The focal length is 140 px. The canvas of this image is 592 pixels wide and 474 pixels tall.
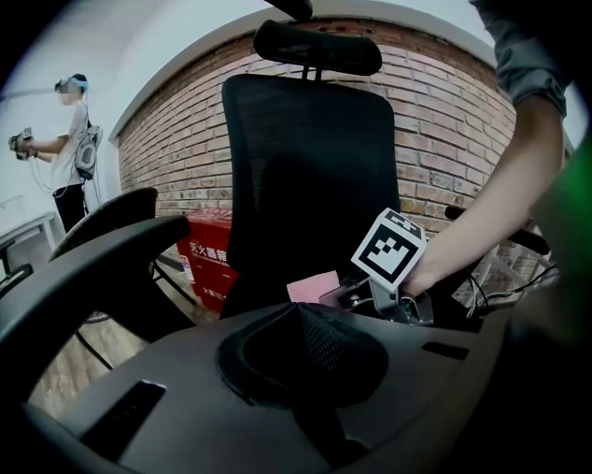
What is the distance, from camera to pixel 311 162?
314mm

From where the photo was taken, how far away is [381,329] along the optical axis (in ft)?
0.21

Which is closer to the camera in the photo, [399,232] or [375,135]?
[399,232]

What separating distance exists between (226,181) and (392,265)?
0.69 metres

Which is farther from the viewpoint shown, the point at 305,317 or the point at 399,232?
the point at 399,232

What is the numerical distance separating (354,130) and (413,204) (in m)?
0.35

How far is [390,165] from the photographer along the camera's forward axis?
335mm

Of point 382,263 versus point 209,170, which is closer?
point 382,263

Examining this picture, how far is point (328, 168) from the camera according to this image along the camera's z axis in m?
0.32

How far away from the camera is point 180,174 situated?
2.124ft

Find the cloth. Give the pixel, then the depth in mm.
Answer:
(312, 285), 274 mm

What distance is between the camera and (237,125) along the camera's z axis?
10.66 inches

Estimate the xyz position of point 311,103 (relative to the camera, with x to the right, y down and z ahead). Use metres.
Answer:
(0.043, -0.365, 0.296)

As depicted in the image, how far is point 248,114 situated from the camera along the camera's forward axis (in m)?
0.27

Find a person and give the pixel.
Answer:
(71, 137)

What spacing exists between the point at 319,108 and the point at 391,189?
298 millimetres

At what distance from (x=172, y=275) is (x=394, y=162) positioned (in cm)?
152.3

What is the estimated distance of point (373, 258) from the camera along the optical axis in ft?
0.52

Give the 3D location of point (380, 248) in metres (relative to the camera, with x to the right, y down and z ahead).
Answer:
(0.102, 0.014, 0.155)
